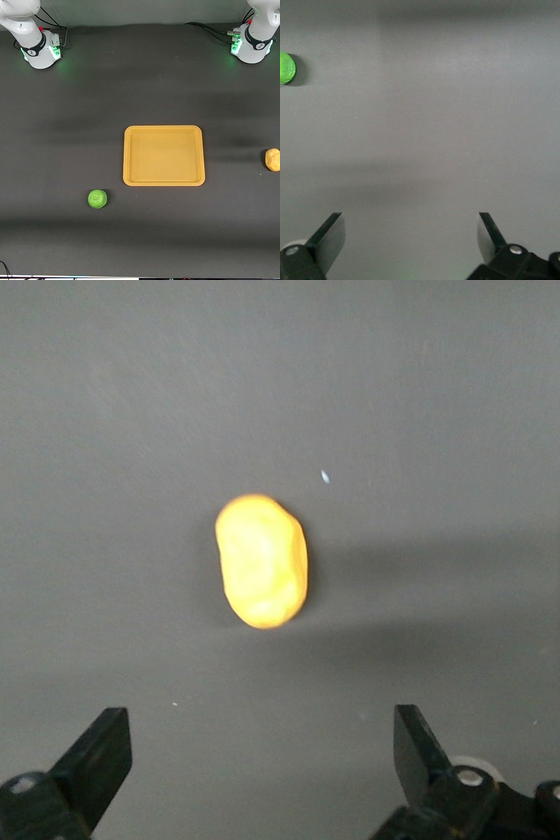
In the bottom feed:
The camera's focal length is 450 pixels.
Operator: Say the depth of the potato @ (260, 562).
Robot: 30.5 cm
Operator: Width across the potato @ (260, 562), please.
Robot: 6.3 cm
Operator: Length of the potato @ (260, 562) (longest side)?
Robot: 9.4 cm
